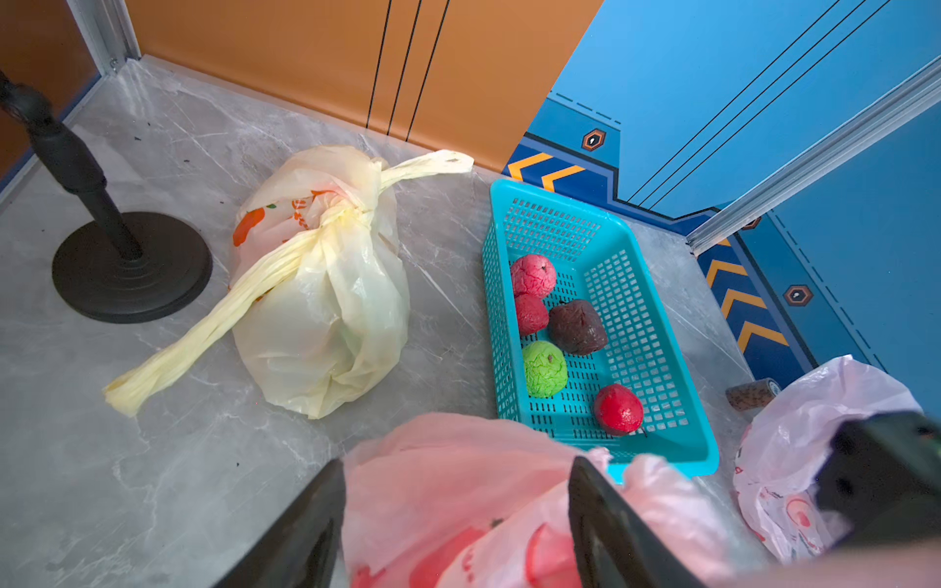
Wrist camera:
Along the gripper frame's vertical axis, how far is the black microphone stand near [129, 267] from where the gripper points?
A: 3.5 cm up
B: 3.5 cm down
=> B: 3.5 cm down
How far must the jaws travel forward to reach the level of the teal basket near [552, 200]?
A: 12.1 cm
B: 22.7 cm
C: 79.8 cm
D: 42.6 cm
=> D: 42.6 cm
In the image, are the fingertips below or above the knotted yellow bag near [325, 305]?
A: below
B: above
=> A: below
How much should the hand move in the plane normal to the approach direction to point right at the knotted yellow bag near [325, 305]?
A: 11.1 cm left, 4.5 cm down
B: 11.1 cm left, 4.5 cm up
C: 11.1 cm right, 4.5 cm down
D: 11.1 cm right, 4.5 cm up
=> A: 11.1 cm left, 4.5 cm down
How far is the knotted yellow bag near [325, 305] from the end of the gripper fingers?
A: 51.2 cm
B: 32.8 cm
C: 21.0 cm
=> C: 21.0 cm
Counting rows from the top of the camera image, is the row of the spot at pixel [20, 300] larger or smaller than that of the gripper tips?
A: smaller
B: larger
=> A: smaller
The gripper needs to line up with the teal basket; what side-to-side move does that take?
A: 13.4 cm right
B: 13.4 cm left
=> A: 13.4 cm right
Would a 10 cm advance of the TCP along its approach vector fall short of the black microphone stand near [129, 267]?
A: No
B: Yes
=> B: Yes
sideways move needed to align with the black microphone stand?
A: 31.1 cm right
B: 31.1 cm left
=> B: 31.1 cm left
